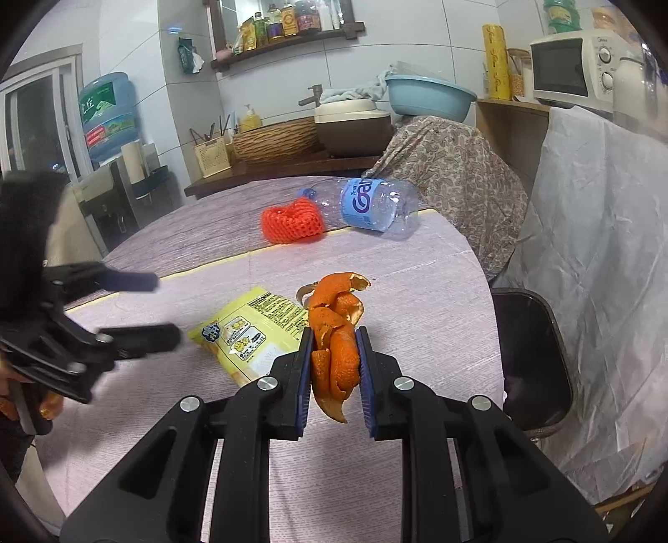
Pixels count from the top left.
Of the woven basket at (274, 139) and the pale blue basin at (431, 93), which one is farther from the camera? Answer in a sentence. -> Between the woven basket at (274, 139) and the pale blue basin at (431, 93), the one that lies farther from the camera is the woven basket.
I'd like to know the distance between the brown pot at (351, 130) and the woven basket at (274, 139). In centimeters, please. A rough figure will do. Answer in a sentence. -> The straight-line distance between the brown pot at (351, 130) and the woven basket at (274, 139) is 28 centimeters.
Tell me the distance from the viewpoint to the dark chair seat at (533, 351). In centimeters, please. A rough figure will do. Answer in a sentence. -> The camera sees the dark chair seat at (533, 351) at a depth of 38 centimeters.
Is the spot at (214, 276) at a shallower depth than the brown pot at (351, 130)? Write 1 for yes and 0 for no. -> 1
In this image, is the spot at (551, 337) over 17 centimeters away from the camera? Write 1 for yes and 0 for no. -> 1
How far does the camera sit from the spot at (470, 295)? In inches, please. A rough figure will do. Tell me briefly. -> The spot at (470, 295) is at a depth of 9 inches.
